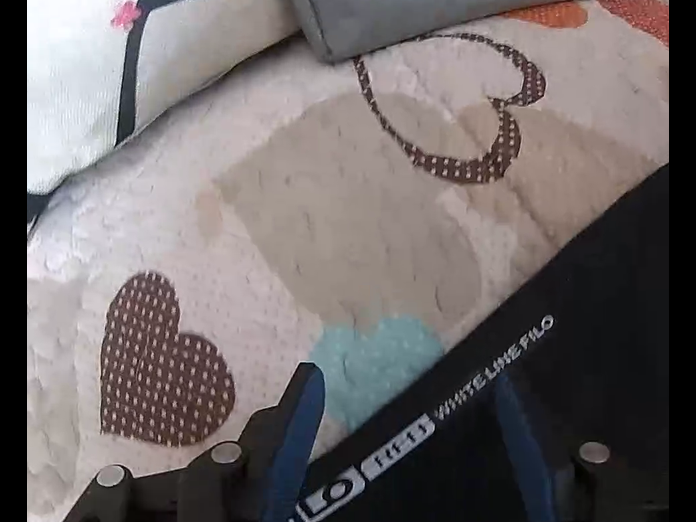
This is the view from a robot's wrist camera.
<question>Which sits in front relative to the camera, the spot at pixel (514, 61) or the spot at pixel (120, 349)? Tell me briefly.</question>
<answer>The spot at pixel (120, 349), by the look of it.</answer>
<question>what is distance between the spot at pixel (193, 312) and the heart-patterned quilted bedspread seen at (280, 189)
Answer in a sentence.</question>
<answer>I get 6.7 cm.</answer>
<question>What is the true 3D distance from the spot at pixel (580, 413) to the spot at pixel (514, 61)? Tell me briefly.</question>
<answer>Estimated: 18.8 cm.</answer>
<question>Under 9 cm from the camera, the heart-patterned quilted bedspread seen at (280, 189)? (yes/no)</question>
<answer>No</answer>
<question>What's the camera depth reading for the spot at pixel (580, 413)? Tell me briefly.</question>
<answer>Maybe 11.2 cm.</answer>
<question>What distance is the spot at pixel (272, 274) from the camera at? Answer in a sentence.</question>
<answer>Its depth is about 16.8 cm.</answer>
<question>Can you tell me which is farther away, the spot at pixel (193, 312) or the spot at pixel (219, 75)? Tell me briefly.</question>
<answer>The spot at pixel (219, 75), I'd say.</answer>
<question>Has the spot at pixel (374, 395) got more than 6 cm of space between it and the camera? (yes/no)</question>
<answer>Yes</answer>
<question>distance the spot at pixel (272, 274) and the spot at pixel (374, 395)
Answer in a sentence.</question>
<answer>It's about 6.4 cm.</answer>
